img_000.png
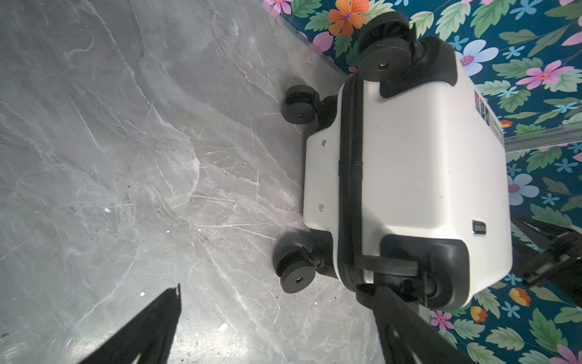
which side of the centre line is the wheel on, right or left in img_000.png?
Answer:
right
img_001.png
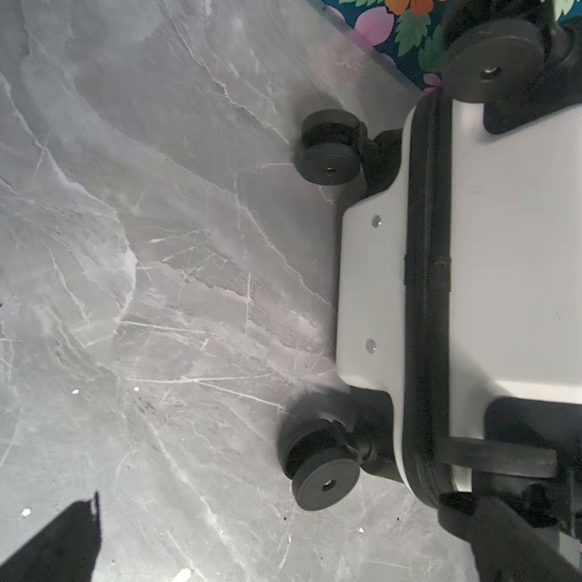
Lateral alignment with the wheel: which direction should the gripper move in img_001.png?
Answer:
right
